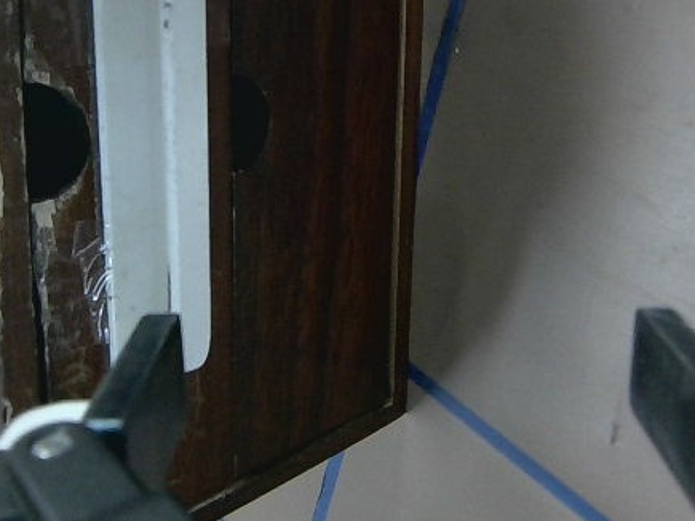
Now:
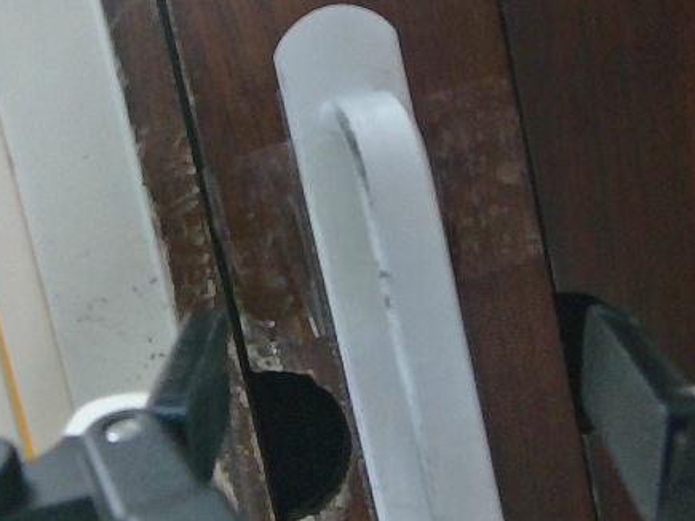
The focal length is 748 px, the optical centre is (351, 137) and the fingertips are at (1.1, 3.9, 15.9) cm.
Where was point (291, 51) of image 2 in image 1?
out of view
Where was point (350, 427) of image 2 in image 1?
[92, 135]
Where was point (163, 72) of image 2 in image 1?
out of view
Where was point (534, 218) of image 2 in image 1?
[228, 19]
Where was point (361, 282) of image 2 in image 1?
[123, 29]
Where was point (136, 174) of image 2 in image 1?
out of view
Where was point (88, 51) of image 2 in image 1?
out of view
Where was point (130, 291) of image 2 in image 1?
out of view
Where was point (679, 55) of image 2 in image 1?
out of view
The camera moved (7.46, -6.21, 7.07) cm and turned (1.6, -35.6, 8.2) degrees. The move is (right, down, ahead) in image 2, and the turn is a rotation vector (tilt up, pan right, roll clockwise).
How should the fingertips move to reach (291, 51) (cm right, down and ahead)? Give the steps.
In image 1: out of view, so can't triangulate
Depth ≈ 16.9 cm
Right of the camera = (x − centre x) × depth ÷ focal length = (291 − 351) × 16.9 ÷ 748 = -1.4 cm
Down from the camera = (y − centre y) × depth ÷ focal length = (51 − 137) × 16.9 ÷ 748 = -1.9 cm
Offset = (right, down, depth) − fingertips = (-1.4, -1.9, 16.9) − (1.1, 3.9, 15.9) = (-2.5, -5.8, 1.0) cm
If I closed now, would that point be between the fingertips? no
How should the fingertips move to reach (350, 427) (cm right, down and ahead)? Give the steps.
In image 1: (92, 135)
Lens distortion: small
With the camera's turn undone = (92, 135) rotated by (-1.6, 35.6, -8.2) degrees = (575, 159)
Disparity in y = 159 − 427 = -268 px
Pixels from centre = 159 − 137 = 22 px
Depth = (focal length × move down − pixels from centre × move ahead) ÷ disparity = (748 × (-6.21) − 22 × 7.07) ÷ (-268) = (-4645.08 − 155.54) ÷ (-268) = -4800.62 ÷ (-268) = 17.9 cm
Right of the camera = (x − centre x) × depth ÷ focal length = (350 − 351) × 17.9 ÷ 748 = 0.0 cm
Down from the camera = (y − centre y) × depth ÷ focal length = (427 − 137) × 17.9 ÷ 748 = 6.9 cm
Offset = (right, down, depth) − fingertips = (0.0, 6.9, 17.9) − (1.1, 3.9, 15.9) = (-1.1, 3.0, 2.0) cm
If I closed now, would that point be between the fingertips? no
